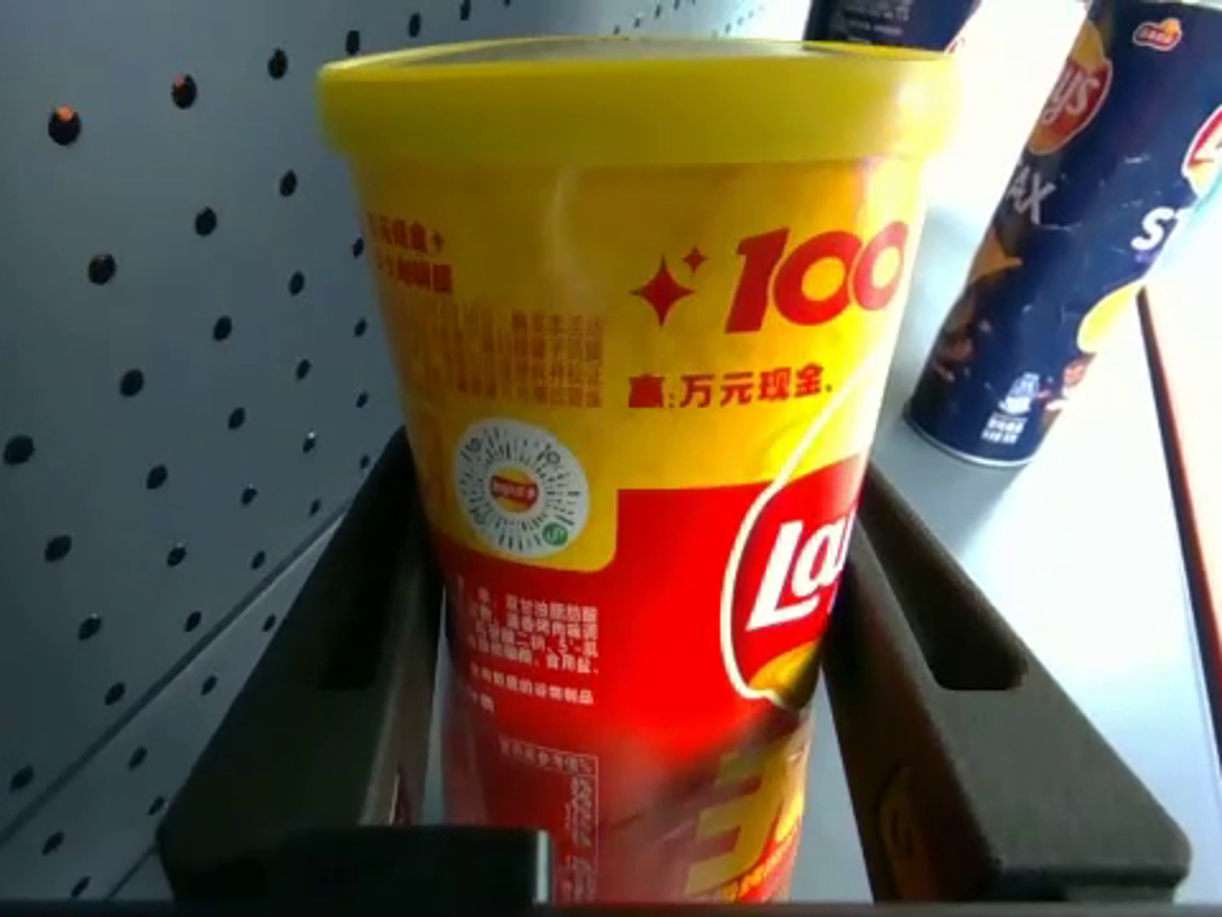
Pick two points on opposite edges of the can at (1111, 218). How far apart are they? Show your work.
Real span ≈ 6.5 cm
Opposite edges: (1020, 165), (1163, 248)
Apparent span = √((1163 - 1020)² + (248 - 165)²) = 165 px
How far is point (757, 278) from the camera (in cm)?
6.5
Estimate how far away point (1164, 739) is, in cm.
29.3
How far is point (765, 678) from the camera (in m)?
0.089
